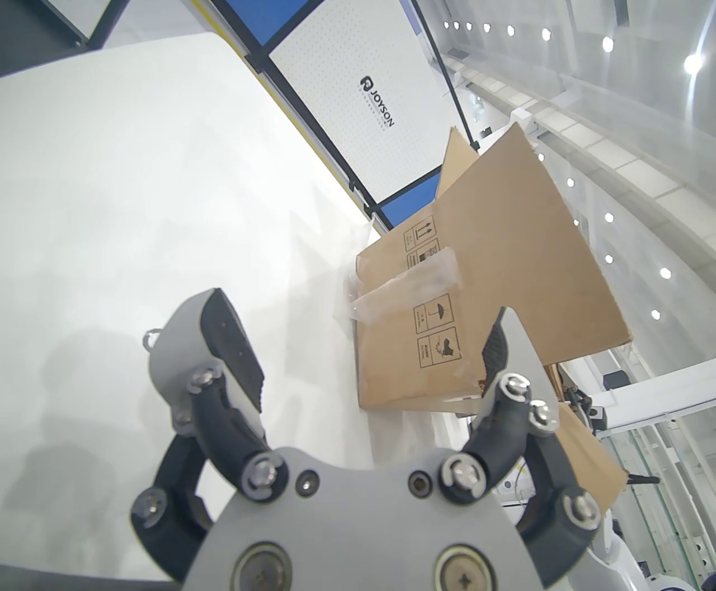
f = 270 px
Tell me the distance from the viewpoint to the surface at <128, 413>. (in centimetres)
About 14.4 cm.
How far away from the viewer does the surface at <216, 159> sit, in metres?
About 0.285 m.
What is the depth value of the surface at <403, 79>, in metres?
About 1.903 m.
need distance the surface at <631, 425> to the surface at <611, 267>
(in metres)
About 3.824 m.
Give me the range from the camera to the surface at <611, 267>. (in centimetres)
About 654.2 cm.
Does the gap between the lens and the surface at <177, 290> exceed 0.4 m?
No.
